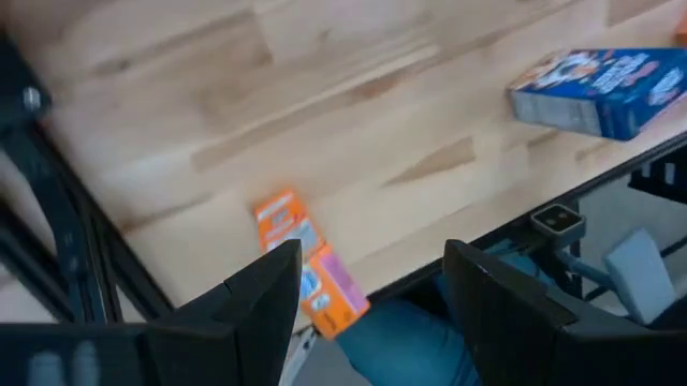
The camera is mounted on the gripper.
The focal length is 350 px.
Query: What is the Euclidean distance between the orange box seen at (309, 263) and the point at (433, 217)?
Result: 21.7 cm
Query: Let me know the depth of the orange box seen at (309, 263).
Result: Close to 23.1 cm.
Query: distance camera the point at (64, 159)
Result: The camera is 27.4 cm from the point at (64, 159).
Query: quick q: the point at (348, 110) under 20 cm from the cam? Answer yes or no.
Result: no
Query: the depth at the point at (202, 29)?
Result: Roughly 27.2 cm from the viewpoint.
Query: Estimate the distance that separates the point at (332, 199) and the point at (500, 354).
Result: About 29.0 cm, straight-line.
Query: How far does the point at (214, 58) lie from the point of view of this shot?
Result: I'd say 28.1 cm.
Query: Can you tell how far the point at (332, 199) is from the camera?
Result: Somewhere near 35.9 cm.
